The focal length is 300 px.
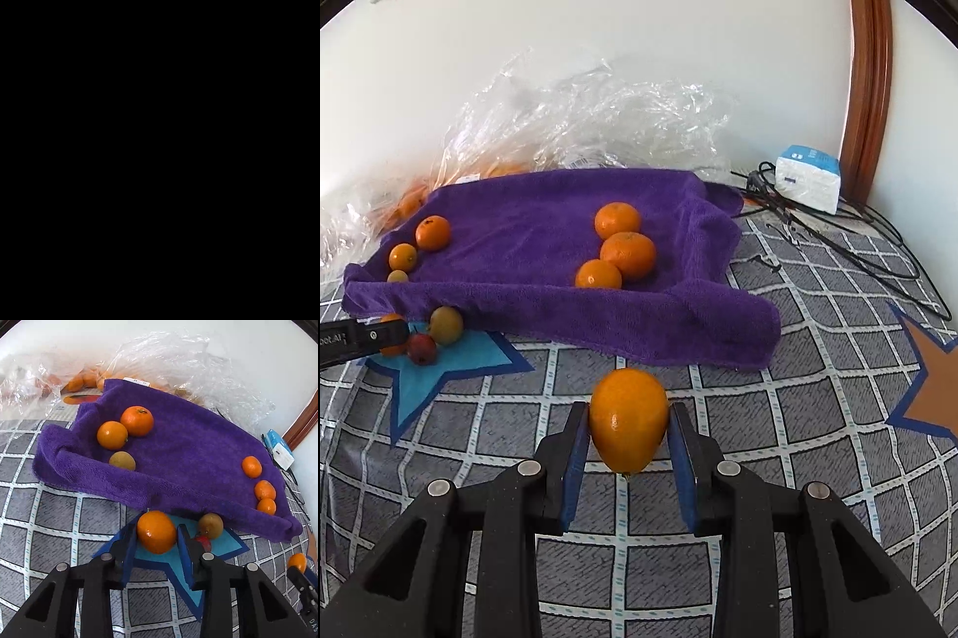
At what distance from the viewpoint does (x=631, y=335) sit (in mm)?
172

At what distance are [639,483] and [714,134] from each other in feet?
1.33

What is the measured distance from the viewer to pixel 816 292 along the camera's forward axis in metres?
0.21

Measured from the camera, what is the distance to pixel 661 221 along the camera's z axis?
10.95 inches

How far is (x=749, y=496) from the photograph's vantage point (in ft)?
0.20

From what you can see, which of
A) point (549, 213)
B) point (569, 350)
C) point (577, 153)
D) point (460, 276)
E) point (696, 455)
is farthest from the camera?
point (577, 153)

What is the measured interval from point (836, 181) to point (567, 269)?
1.087 ft

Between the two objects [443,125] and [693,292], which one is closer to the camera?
[693,292]

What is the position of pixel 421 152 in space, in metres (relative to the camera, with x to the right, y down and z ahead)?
(-0.388, -0.311, 0.379)

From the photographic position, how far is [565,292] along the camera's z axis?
0.17 meters

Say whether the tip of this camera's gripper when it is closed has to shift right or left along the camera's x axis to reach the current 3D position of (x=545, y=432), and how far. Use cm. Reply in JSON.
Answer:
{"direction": "left", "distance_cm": 4.6}

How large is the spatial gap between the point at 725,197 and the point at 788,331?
180mm

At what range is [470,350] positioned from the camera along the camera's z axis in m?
0.19

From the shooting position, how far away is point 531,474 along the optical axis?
68 mm

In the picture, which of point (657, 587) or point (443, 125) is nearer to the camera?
point (657, 587)

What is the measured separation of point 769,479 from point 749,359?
0.226ft

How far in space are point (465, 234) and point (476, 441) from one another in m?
0.24

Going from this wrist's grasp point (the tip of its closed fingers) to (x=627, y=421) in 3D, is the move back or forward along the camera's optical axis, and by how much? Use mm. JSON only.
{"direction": "back", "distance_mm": 30}

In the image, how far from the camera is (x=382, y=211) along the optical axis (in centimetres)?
28.8

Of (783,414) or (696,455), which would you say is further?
(783,414)

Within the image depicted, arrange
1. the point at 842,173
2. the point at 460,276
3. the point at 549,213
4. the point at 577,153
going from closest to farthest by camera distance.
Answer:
1. the point at 460,276
2. the point at 549,213
3. the point at 577,153
4. the point at 842,173

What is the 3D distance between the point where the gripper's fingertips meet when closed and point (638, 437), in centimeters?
3.2

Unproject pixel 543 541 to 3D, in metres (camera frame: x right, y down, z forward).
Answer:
(-0.044, 0.102, 0.107)

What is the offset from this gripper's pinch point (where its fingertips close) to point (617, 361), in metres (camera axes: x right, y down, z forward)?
(-0.009, -0.018, 0.052)

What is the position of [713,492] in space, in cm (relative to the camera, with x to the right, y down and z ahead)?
(2.0, 4.5, 6.8)

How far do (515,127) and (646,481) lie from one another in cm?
46.3

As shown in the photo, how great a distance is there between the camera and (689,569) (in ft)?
0.32
